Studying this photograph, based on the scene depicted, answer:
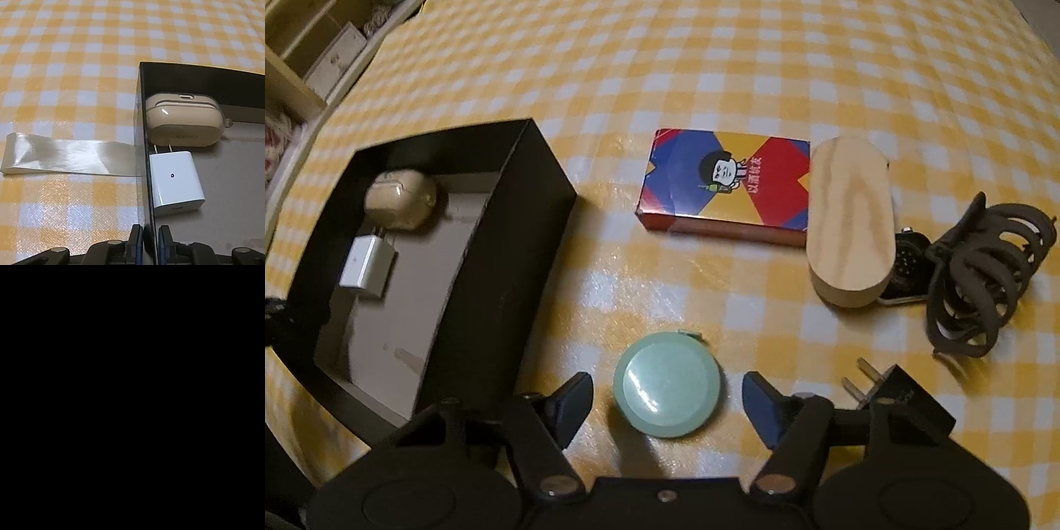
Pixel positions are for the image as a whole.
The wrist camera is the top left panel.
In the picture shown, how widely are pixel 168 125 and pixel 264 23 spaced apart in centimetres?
33.4

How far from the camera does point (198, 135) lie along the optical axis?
0.217 m

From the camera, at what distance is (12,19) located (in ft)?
1.050

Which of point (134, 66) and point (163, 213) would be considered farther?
point (134, 66)

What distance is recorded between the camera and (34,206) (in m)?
0.190

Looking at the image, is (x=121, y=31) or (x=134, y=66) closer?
(x=134, y=66)

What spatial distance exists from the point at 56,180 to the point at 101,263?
13.6 centimetres

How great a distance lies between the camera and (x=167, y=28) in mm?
346

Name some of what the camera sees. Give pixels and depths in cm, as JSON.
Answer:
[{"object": "beige earbud case", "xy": [183, 122], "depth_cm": 20.7}, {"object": "yellow checked cloth", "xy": [48, 32], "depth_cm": 31.0}, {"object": "white charger", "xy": [176, 185], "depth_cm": 18.6}]

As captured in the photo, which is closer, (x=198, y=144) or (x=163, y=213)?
(x=163, y=213)

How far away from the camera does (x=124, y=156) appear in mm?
225

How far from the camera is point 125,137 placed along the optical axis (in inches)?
9.27

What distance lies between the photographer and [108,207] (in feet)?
0.649

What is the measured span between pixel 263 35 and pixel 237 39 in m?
0.062

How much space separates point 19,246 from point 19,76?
179mm

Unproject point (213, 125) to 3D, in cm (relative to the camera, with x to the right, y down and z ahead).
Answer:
(6.8, -0.7, 21.0)

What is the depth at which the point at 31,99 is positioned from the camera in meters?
0.248

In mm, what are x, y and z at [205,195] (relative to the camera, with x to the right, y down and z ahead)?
(63, 53, 210)
